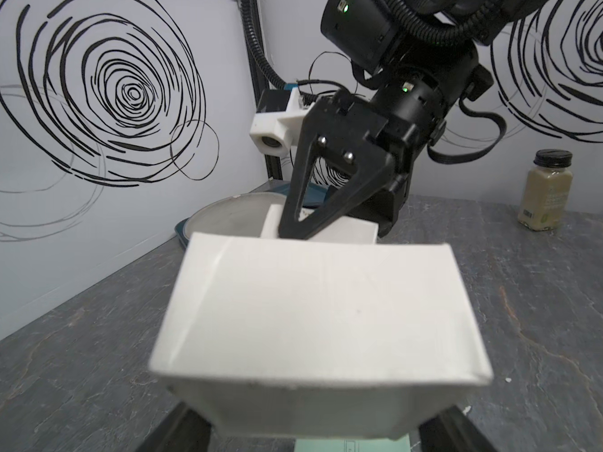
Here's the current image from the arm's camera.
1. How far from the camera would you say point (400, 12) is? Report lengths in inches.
8.3 inches
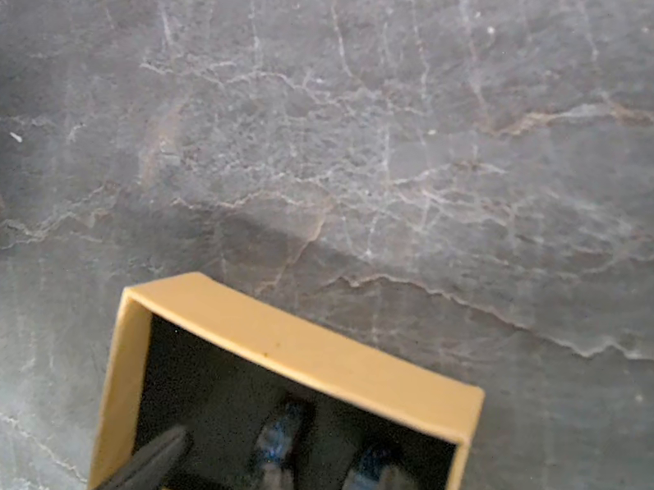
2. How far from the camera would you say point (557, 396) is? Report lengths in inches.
4.4 inches
